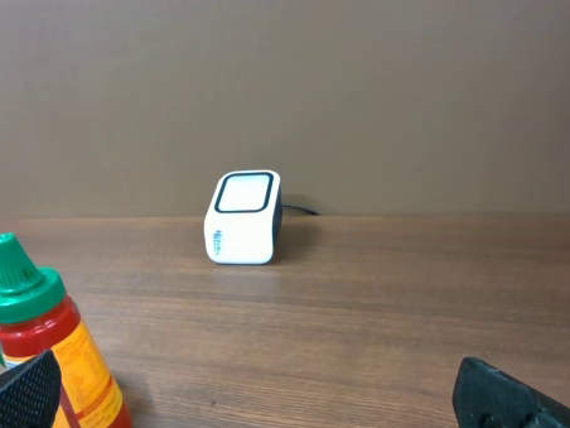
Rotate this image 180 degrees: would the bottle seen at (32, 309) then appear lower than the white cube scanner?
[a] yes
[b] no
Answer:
[b]
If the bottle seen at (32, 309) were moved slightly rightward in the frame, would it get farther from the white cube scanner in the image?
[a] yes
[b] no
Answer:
[b]
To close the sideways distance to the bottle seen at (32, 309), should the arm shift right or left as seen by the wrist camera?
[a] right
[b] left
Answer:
[b]
